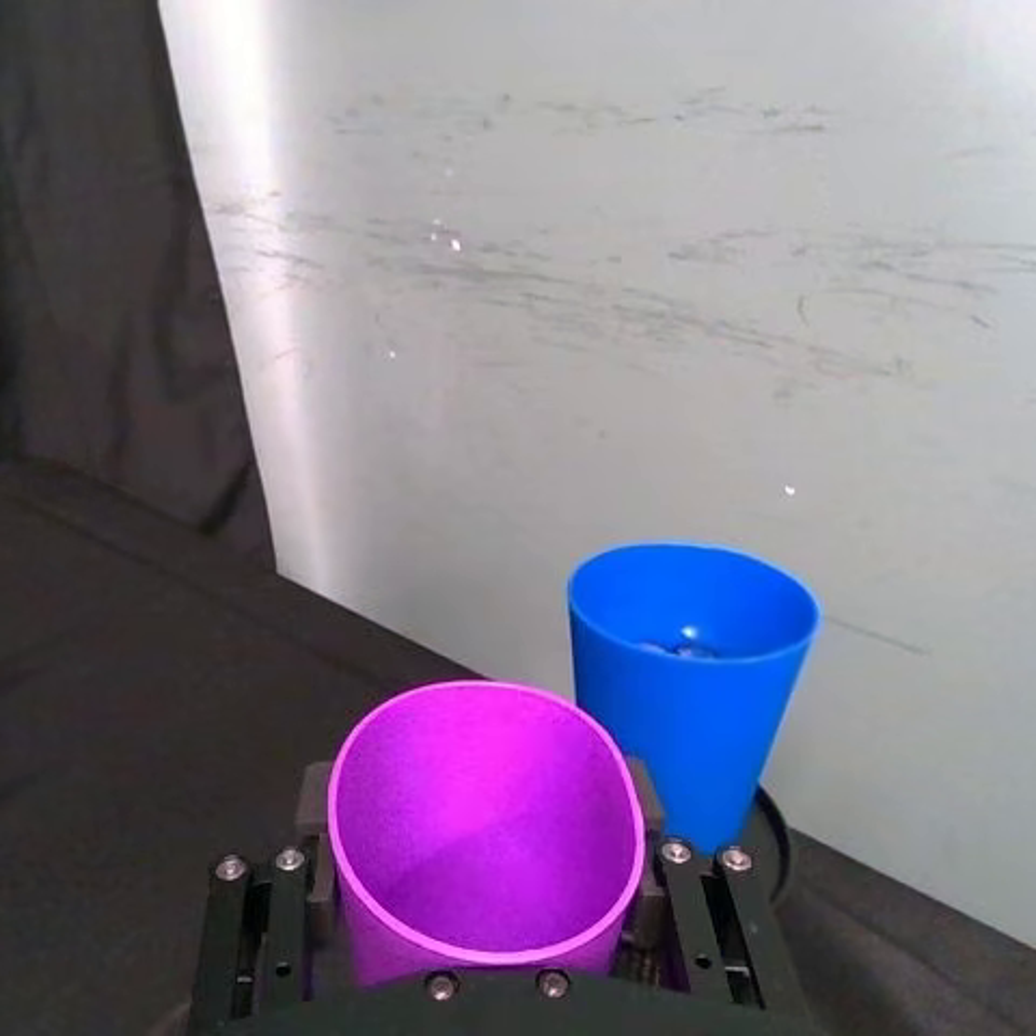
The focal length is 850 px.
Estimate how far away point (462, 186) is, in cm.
71.6
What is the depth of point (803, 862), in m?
0.36
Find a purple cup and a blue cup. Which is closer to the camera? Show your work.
Purple cup: pixel (484, 810), depth ≈ 17.4 cm
Blue cup: pixel (689, 635), depth ≈ 25.5 cm
Depths: 17.4 < 25.5
Closer to the camera: purple cup
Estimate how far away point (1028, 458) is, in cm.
49.1
